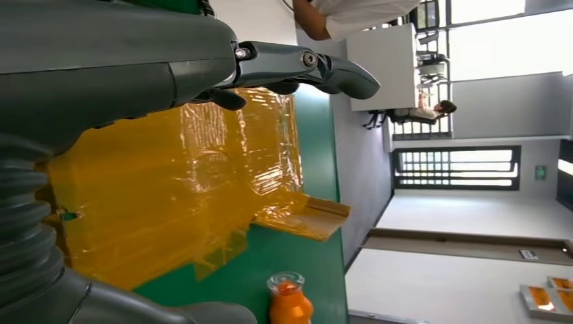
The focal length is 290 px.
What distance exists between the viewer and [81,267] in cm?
24.7

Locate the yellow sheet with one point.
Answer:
(176, 202)
